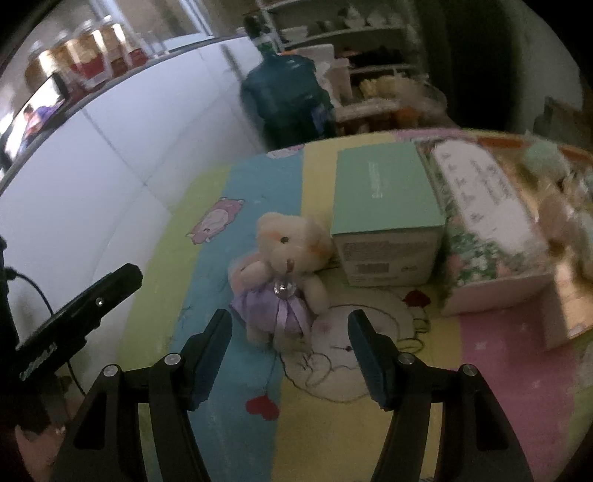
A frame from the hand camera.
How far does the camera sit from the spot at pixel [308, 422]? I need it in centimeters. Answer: 12.5 cm.
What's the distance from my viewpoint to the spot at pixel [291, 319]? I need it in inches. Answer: 5.8 in.
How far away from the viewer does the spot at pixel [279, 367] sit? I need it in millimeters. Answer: 155 mm.
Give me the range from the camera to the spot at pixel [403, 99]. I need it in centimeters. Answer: 66.3 cm.
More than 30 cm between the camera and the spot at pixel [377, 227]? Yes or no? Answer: No.
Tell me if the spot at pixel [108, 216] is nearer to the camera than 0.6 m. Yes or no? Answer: Yes.
